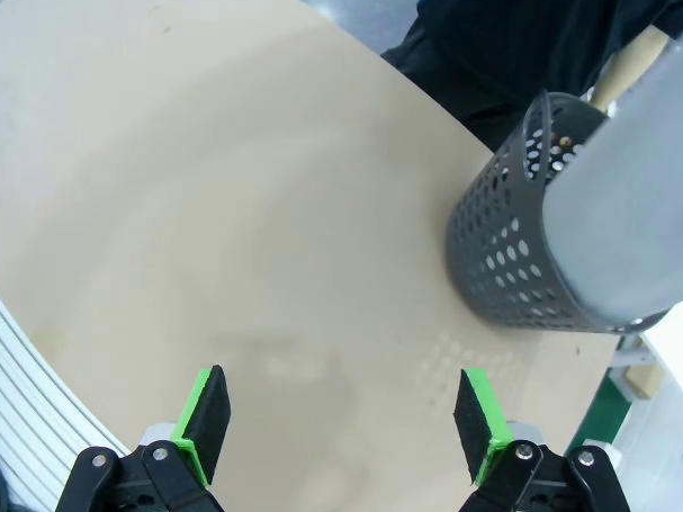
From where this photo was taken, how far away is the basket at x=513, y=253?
332 millimetres
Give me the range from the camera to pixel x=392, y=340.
451 millimetres
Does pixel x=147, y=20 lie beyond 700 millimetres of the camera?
no
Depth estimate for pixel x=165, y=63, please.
472 millimetres
